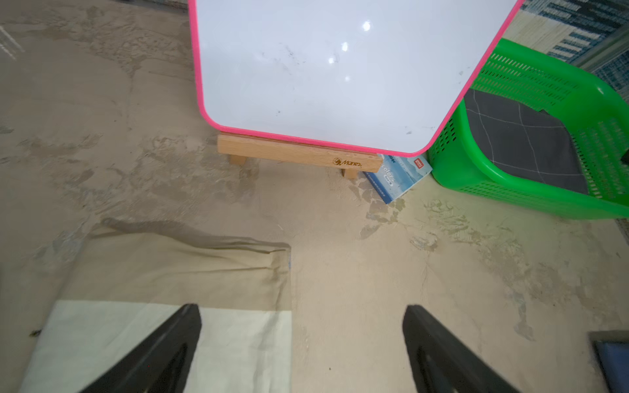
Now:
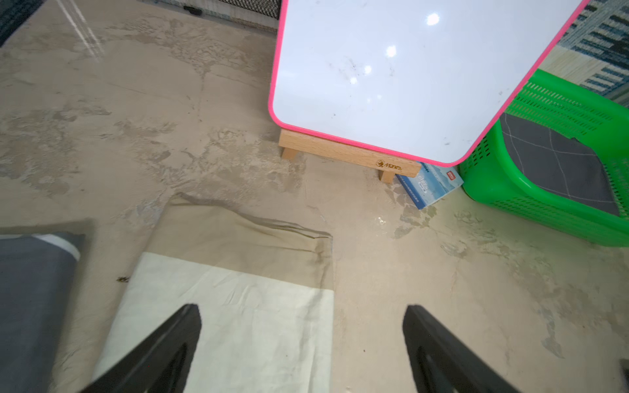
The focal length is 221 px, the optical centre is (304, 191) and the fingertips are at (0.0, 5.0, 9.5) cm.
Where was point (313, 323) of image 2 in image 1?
[268, 351]
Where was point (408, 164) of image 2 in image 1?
[367, 159]
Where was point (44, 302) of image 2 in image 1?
out of view
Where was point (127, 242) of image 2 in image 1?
[42, 287]
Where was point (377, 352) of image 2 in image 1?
[345, 367]
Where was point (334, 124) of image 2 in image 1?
[280, 122]
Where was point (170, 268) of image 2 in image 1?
[93, 313]
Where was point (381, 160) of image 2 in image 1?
[338, 158]
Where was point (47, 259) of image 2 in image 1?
out of view
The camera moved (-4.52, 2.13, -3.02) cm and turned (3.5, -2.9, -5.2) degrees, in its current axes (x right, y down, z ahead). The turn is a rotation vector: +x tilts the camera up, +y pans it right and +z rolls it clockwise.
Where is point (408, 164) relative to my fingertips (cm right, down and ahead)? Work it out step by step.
Match in image 1: (367, 159)
Lens distortion: small
Without the rotation = (367, 159) rotated by (-3.5, 2.9, 5.2) degrees = (381, 179)
Shift in x = 381 - 408 = -27 px
Pixels from centre = 381 - 304 = 77 px
Depth = (focal length * move right - pixels from centre * move ahead) / shift = (221 * (-4.52) - 77 * (-3.02)) / (-27) = (-998.92 - (-232.54)) / (-27) = -766.38 / (-27) = 28.4 cm
Right of the camera ≈ 13.4 cm
Down from the camera ≈ -3.2 cm
From the fingertips = (right, down, depth) - fingertips = (13.4, -3.2, 28.4) - (0.0, 5.0, 9.5) = (13.4, -8.2, 18.9) cm
Between the fingers? no
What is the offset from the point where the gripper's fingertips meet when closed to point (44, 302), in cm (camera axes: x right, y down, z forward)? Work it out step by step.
Match in image 1: out of view, so can't triangulate
Depth by eye ≈ 18.6 cm
Right of the camera ≈ -22.0 cm
Down from the camera ≈ 8.9 cm
From the fingertips = (right, down, depth) - fingertips = (-22.0, 8.9, 18.6) - (0.0, 5.0, 9.5) = (-22.0, 3.9, 9.1) cm
Between the fingers? no
